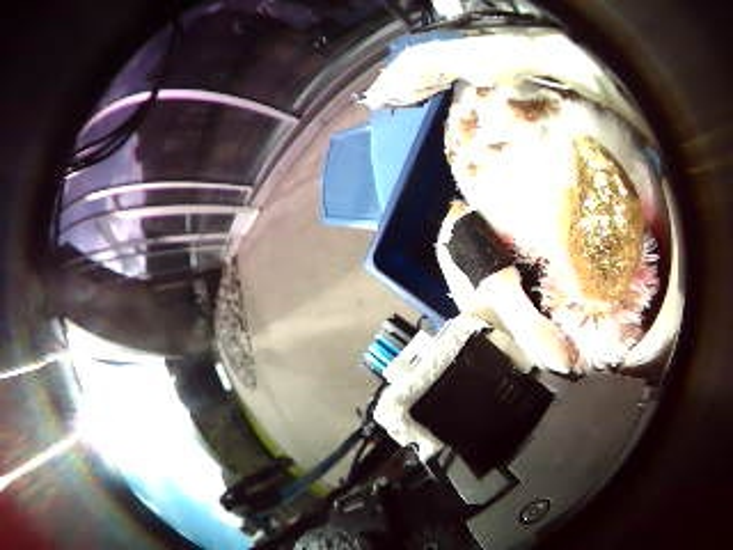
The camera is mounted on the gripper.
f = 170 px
Ranking the spot at pixel <248, 248> and the spot at pixel <285, 319> by depth, the farther comes out as the spot at pixel <248, 248>.
Comparing the spot at pixel <328, 127> with the spot at pixel <303, 315>, the nearer to the camera is the spot at pixel <328, 127>.
The scene depth at the spot at pixel <324, 413> is 1.97 metres.
Along the optical axis, the spot at pixel <246, 200> is offset behind the spot at pixel <337, 317> by 0.47 metres.
